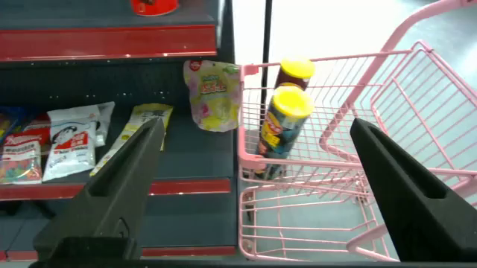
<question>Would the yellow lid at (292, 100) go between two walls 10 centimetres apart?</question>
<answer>yes</answer>
